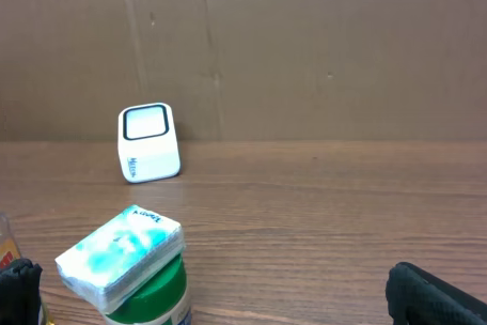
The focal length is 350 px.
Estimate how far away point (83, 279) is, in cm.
21.0
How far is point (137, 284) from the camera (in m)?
0.23
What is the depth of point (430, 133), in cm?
56.3
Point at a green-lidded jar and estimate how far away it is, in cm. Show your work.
Pixel: (151, 322)
Edge pixels: (112, 312), (189, 299)
Size in the image = √((189 − 112)² + (312 − 299)²) = 78 px
True size ≈ 5.7 cm
Distance from the camera = focal length × true size / size in the image = 350 × 5.7 / 78 = 25.6 cm
